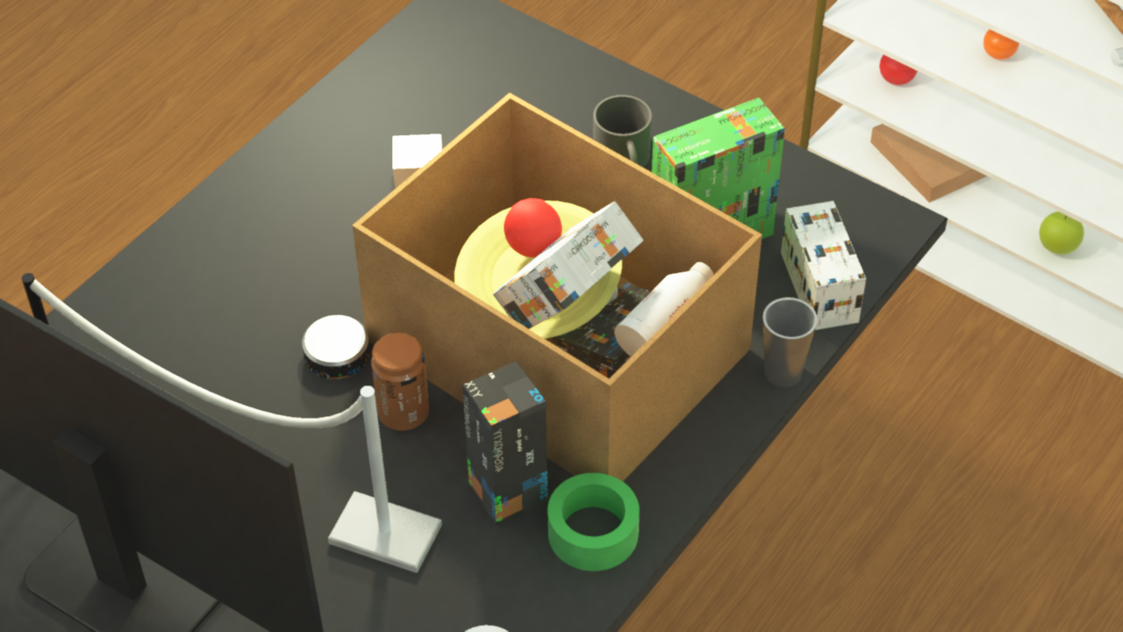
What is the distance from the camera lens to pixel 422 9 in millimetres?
3044

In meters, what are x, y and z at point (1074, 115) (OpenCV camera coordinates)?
(0.872, -0.341, 3.414)

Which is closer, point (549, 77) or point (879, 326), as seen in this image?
point (549, 77)

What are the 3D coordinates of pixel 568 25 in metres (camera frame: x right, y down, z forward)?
(0.014, -0.621, 4.294)

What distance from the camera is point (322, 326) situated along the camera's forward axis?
2.592 m

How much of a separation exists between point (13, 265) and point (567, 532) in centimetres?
186.2

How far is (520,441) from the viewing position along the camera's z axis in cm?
233.2

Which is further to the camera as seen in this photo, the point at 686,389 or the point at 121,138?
the point at 121,138

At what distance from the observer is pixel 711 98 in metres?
4.146

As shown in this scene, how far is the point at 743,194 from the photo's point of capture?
264.2 cm

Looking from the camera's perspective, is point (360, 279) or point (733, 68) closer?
point (360, 279)

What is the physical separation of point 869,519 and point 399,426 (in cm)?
122.2

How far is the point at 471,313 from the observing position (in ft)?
7.864

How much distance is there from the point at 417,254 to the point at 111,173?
5.232 ft

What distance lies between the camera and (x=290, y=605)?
2.160 m

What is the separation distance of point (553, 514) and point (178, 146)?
193.6cm

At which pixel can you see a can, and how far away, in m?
(336, 347), 2.569 m

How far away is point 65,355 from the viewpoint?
2.063 meters
